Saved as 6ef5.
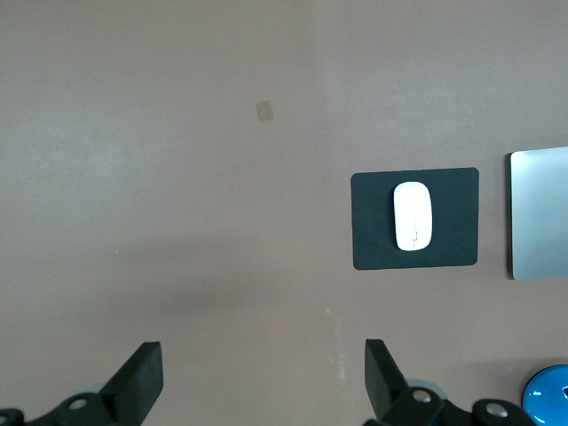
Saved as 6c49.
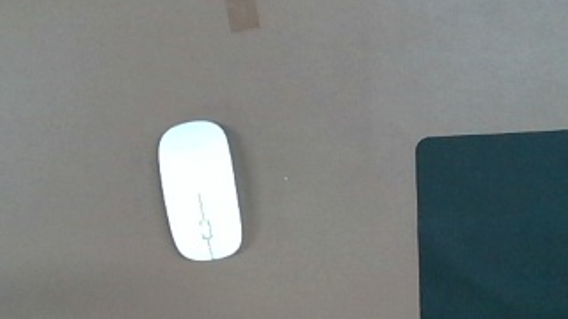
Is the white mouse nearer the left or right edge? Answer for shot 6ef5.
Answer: right
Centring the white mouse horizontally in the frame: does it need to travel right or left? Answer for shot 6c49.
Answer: right
